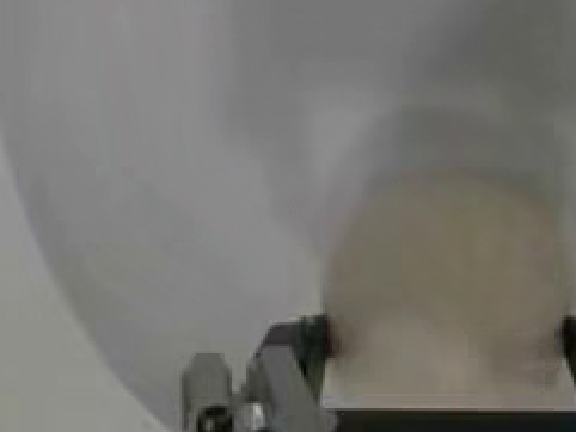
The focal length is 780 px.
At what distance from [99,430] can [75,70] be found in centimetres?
12.0

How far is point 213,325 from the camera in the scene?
0.268 meters

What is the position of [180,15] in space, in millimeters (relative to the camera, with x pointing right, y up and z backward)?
(-33, 63, -248)

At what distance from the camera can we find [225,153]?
0.844ft

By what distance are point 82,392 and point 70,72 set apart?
0.106 metres

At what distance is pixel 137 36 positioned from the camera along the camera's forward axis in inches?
9.84

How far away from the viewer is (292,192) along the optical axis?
0.842 ft

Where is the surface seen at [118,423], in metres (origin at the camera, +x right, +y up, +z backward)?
(-0.055, -0.069, -0.280)

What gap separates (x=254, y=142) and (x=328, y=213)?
3.3 cm

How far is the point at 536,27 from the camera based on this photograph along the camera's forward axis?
0.237 metres

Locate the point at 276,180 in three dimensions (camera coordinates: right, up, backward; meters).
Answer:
(-0.003, 0.012, -0.257)

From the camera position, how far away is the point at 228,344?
0.879 feet

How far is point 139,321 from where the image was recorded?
0.271m

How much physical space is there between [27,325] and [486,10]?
182 millimetres

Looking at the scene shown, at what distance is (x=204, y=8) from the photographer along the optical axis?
0.248 meters

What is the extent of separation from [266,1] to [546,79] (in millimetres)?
93

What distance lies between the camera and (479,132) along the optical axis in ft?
0.805
